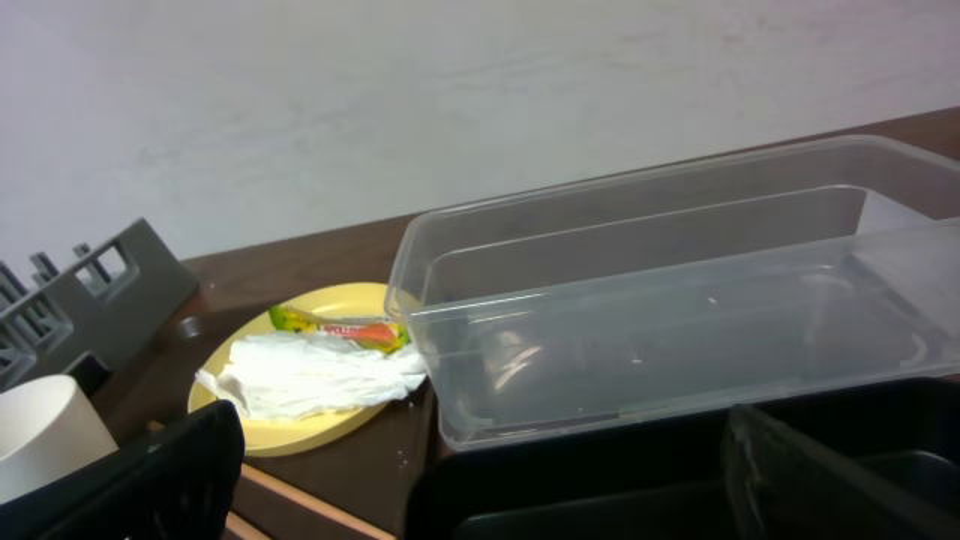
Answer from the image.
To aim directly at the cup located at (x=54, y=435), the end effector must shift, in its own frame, down.
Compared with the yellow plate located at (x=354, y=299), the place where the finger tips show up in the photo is lower.
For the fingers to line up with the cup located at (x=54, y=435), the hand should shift 0.23 m left.
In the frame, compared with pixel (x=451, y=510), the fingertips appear higher.
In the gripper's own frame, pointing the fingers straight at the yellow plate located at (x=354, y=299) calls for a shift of 0.11 m left and 0.14 m down.
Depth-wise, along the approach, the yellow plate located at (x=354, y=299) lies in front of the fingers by 0.33 m.
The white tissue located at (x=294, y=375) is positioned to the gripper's left.
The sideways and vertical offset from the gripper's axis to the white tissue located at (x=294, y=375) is 0.14 m left and 0.16 m down.
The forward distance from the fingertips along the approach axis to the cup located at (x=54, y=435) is 0.13 m.
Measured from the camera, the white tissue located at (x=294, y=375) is 0.37 m away.
